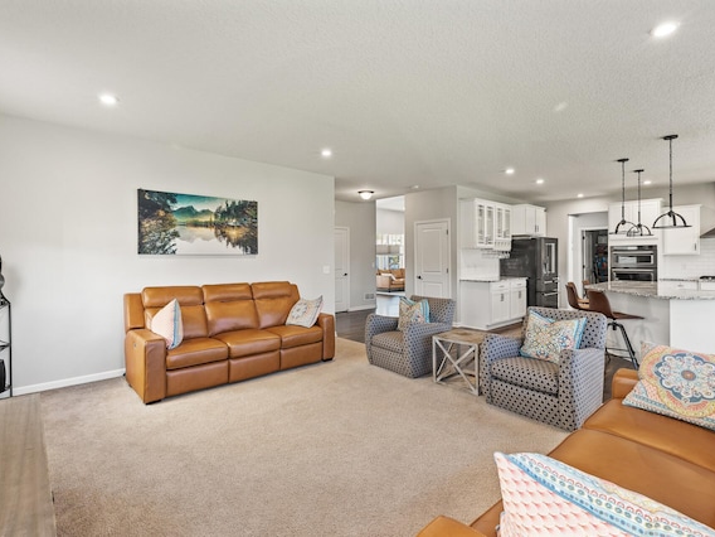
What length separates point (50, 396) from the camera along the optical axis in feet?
11.5

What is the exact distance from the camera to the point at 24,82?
2.84 m

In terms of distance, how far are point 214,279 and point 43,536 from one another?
3940 mm

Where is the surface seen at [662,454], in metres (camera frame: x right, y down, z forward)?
(1.28, 0.78, 1.64)

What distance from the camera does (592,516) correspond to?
0.68 m

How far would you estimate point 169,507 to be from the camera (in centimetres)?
198

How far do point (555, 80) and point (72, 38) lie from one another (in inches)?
130

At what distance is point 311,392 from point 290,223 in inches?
109

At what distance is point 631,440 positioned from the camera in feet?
5.81

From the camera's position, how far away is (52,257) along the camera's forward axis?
3.69 metres

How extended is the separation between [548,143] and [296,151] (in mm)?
2989

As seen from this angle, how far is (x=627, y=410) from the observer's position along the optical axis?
2.05 m

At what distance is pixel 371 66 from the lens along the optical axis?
2685mm

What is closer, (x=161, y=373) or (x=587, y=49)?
(x=587, y=49)

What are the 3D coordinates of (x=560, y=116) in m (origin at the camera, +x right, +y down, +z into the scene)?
(1.93, -1.44, 3.71)

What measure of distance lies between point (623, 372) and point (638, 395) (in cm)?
30

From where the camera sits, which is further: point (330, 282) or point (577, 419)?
point (330, 282)

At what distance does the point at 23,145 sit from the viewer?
3.54m

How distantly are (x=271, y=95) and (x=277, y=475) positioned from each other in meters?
2.80

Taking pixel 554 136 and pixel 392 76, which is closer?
pixel 392 76

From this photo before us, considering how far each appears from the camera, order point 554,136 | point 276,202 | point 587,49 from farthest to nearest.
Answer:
point 276,202, point 554,136, point 587,49

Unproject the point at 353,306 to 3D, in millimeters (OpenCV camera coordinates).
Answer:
(-111, 880, 8829)

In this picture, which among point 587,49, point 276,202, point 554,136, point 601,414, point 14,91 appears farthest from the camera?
point 276,202
